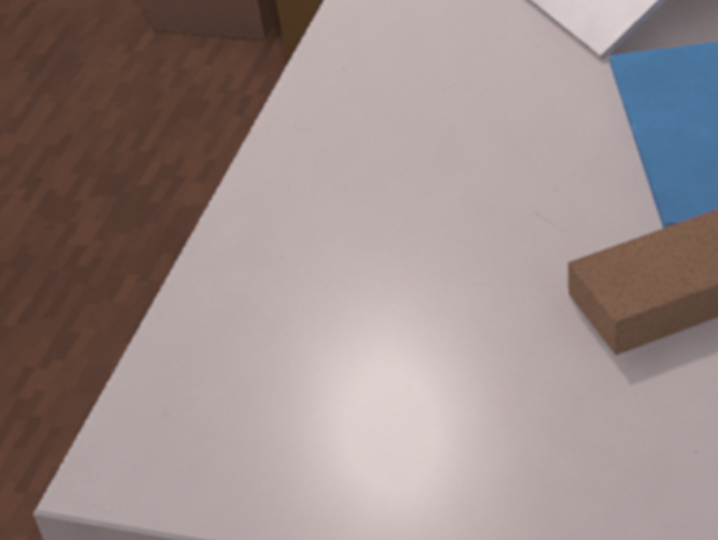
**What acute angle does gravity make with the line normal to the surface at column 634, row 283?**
about 0 degrees

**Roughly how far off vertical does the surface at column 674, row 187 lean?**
about 90 degrees

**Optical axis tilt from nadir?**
about 49 degrees

